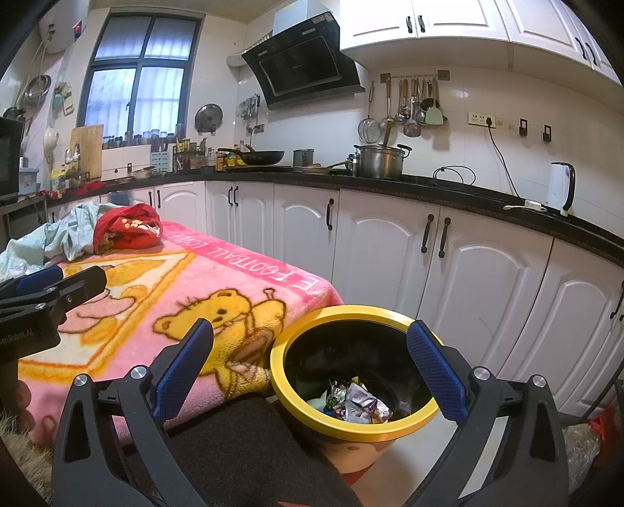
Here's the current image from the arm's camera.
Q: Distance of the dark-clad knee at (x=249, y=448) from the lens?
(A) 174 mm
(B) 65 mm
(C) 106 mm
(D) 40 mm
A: A
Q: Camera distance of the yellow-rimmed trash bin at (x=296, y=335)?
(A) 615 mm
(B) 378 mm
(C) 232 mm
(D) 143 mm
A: B
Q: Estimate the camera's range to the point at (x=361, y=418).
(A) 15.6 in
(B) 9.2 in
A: A
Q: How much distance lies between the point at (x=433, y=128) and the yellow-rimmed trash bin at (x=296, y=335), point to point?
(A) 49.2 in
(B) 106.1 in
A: A
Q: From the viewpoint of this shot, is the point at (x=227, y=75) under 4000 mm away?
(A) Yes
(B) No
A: A
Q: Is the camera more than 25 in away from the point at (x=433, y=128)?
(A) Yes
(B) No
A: A
